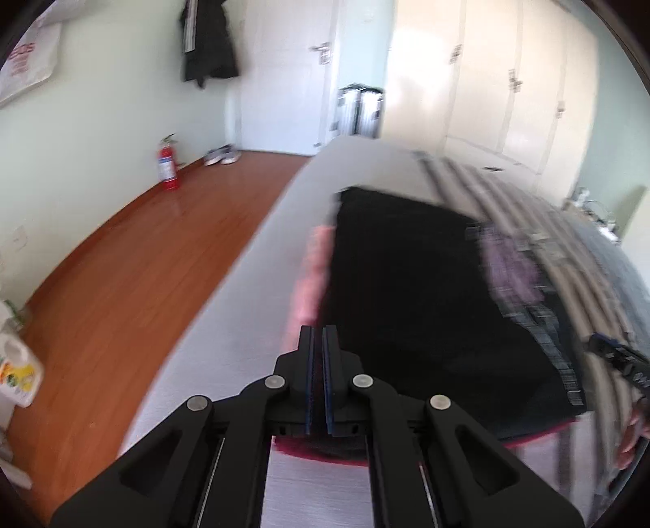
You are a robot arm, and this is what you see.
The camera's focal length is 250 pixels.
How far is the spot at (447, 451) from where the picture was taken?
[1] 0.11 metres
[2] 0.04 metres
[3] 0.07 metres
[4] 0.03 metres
[2] 0.04 metres
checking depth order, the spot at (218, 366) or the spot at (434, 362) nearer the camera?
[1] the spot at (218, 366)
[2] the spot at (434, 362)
[2] the spot at (434, 362)
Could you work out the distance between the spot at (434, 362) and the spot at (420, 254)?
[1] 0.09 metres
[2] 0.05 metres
[1] 0.09 metres
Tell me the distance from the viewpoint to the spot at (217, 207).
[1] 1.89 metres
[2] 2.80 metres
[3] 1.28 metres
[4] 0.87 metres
[3] 1.28 metres
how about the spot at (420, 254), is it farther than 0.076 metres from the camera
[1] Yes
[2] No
[1] Yes
